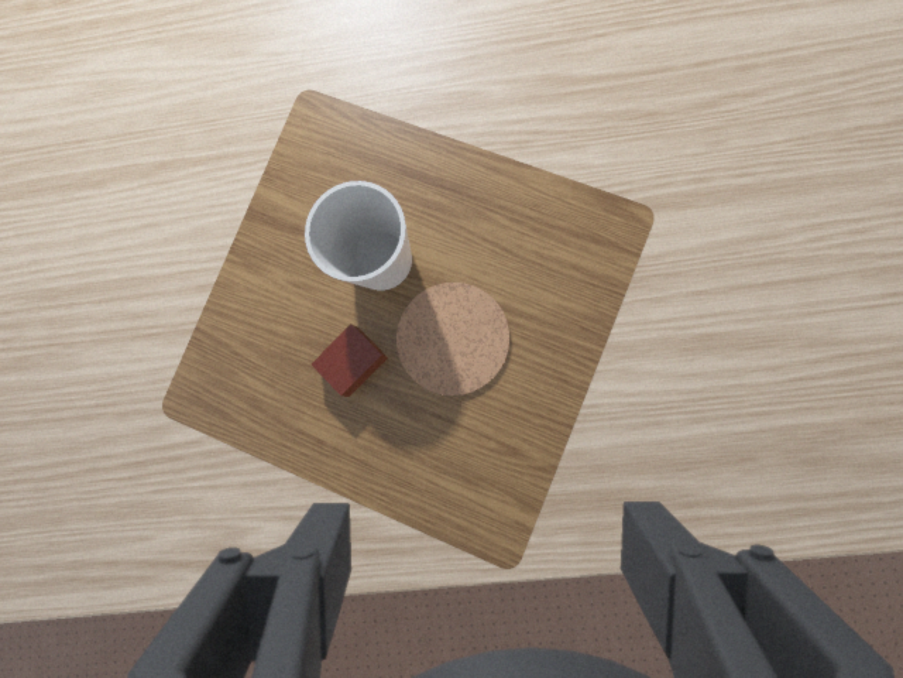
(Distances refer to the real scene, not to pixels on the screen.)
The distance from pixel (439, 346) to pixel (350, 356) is 6.9 cm.
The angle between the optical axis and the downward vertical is 10°.
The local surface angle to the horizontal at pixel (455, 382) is 0°.
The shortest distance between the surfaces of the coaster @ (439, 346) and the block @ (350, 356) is 0.9 cm.
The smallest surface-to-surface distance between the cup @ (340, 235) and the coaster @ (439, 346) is 1.7 cm.
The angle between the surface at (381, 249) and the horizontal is 0°.
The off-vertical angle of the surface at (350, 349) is 90°.
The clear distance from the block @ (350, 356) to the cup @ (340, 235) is 3.0 cm.
